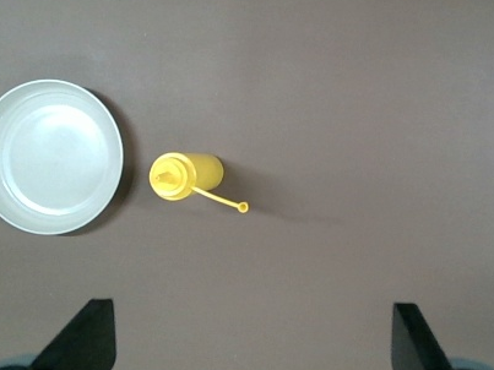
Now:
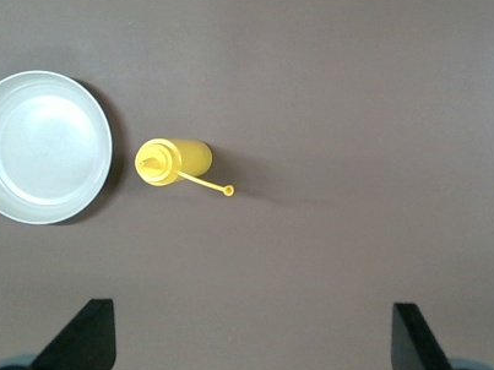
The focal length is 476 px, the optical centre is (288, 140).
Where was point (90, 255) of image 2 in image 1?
[96, 267]
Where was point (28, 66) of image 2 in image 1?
[41, 75]
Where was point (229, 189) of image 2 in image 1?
[244, 206]
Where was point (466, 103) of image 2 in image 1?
[481, 124]
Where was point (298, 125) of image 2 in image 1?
[311, 142]
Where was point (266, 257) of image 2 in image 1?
[275, 275]
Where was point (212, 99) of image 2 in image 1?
[225, 113]
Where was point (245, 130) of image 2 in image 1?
[258, 145]
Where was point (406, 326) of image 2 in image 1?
on the gripper
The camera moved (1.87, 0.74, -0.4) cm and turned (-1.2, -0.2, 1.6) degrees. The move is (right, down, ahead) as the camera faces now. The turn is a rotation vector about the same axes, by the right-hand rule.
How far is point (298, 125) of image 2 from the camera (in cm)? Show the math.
In image 1: (311, 142)
Lens distortion: small
Corrected for the turn = (311, 142) rotated by (1.2, 0.2, -1.6) degrees = (313, 131)
Shift in x = 313 - 298 = 15 px
Pixels from centre = 313 - 288 = 25 px
Depth = (focal length · move right - pixels from centre · move ahead) / shift = (476 · 1.87 - 25 · (-0.4)) / 15 = (890.12 - (-10)) / 15 = 900.12 / 15 = 60.0 cm
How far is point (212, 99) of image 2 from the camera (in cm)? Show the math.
In image 1: (225, 113)
Lens distortion: small
Corrected for the turn = (225, 113) rotated by (1.2, 0.2, -1.6) degrees = (226, 105)
Shift in x = 226 - 212 = 14 px
Pixels from centre = 226 - 288 = -62 px
Depth = (focal length · move right - pixels from centre · move ahead) / shift = (476 · 1.87 - (-62) · (-0.4)) / 14 = (890.12 - 24.8) / 14 = 865.32 / 14 = 61.8 cm
